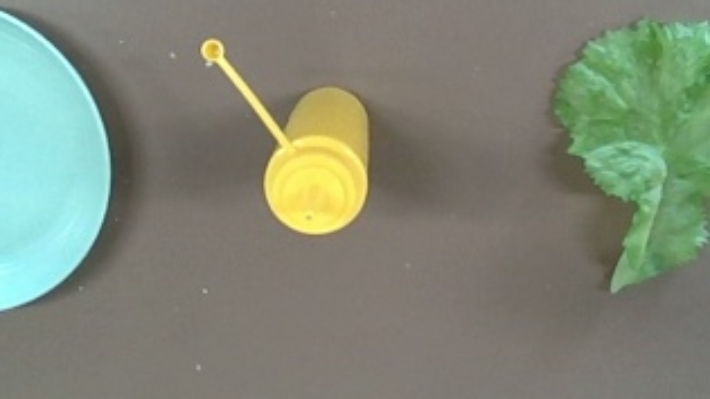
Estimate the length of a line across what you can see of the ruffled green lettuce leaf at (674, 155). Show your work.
Physical size ≈ 14.5 cm
Opposite edges: (632, 23), (703, 244)
Size in pixels = √((703 - 632)² + (244 - 23)²) = 232 px
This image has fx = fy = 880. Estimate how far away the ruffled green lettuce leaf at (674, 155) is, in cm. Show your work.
Distance = focal length × physical size / size in pixels = 880 × 14.5 / 232 = 55.0 cm
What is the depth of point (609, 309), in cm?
55.9
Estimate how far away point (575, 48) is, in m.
0.524
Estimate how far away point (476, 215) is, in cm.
54.9
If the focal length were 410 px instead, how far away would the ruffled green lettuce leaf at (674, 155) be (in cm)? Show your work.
Distance = focal length × physical size / size in pixels = 410 × 14.5 / 232 = 25.6 cm
